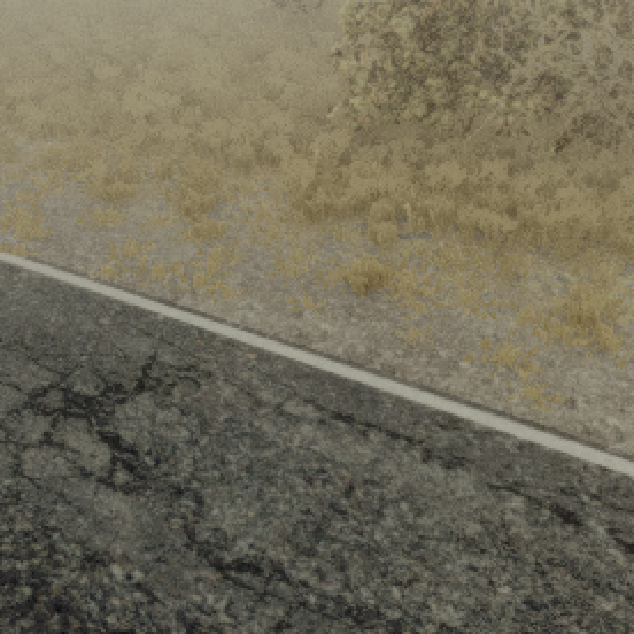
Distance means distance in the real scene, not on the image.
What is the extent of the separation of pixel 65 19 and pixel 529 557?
1637 cm

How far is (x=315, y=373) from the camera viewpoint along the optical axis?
7439 mm

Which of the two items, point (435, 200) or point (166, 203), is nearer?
point (435, 200)

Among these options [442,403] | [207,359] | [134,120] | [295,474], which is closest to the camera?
[295,474]

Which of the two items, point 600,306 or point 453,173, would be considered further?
point 453,173

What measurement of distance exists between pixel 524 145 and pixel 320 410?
5.64 meters

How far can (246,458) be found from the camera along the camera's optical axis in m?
6.53

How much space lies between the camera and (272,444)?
262 inches

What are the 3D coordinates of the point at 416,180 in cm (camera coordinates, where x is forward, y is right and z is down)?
(1059, 136, -196)

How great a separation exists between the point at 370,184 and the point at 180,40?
8034mm

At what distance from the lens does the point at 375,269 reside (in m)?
8.58

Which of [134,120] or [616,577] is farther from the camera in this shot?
[134,120]

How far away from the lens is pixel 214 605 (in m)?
5.43

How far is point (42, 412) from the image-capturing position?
7.02 metres

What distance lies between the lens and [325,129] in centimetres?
1201

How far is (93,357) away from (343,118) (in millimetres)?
6094

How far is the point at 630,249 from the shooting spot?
902 centimetres

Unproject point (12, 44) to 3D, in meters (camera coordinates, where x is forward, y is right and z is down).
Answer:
(16.72, -7.34, -6.57)

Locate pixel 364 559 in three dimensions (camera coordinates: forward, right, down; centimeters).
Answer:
(573, 33, 183)

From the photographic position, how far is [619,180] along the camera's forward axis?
1026 cm

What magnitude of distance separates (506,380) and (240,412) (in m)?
2.59

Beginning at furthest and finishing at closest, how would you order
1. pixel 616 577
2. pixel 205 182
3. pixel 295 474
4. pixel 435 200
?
pixel 205 182 > pixel 435 200 > pixel 295 474 > pixel 616 577

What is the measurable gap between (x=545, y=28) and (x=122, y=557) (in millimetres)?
6081
